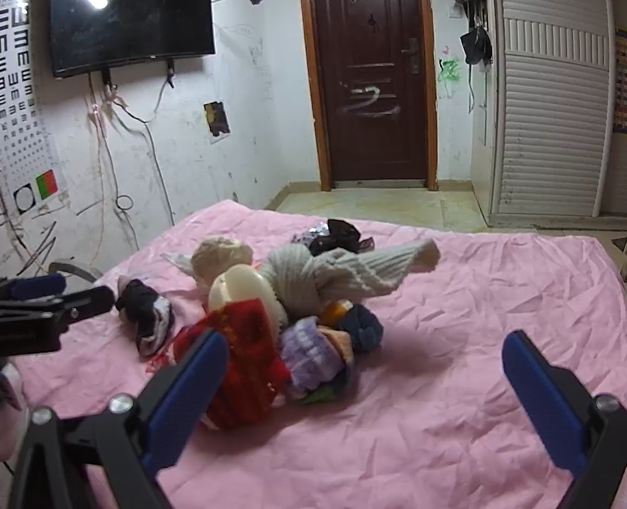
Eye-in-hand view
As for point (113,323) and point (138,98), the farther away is point (138,98).
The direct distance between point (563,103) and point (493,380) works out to one hundred eighty-four centimetres.
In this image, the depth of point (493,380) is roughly eighteen centimetres.
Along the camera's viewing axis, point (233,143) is one hundred eighty-six centimetres out.
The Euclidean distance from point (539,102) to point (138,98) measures one hundred ninety-one centimetres.
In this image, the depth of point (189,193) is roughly one hundred fifty centimetres.
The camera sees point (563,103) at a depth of one hundred twenty-seven centimetres.
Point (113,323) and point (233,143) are one hundred seventy-four centimetres apart.
